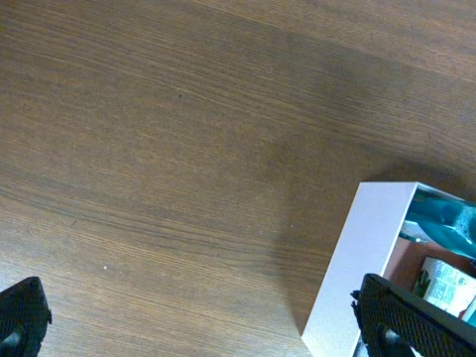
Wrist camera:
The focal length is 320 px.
The gap from the gripper tips to the teal bottle at pixel (467, 227) is around 23.1 cm.
